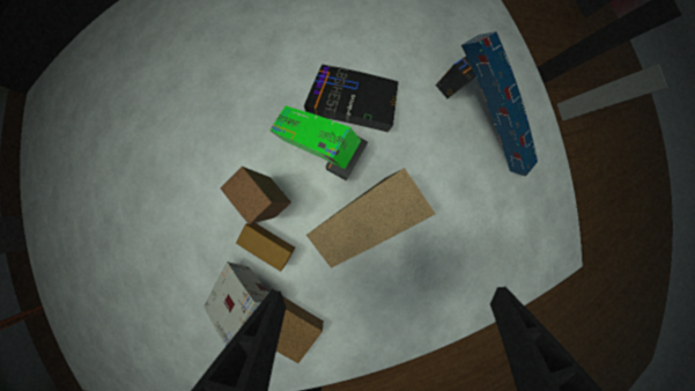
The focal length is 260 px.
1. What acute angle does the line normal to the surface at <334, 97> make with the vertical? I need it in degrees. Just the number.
22
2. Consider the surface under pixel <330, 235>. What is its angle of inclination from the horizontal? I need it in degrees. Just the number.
37
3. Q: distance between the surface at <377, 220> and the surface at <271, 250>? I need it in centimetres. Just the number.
15.4
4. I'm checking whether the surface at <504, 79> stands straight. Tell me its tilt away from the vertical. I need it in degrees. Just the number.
65
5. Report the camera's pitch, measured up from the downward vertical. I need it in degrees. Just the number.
3
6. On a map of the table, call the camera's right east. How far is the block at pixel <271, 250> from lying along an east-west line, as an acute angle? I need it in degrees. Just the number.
31
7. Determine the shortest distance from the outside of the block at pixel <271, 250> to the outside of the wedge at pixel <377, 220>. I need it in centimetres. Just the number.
2.4
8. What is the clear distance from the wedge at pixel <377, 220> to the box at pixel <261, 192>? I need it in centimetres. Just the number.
5.1
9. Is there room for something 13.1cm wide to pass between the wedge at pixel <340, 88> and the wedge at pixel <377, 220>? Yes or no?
No.
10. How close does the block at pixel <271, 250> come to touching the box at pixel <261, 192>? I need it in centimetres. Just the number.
2.3
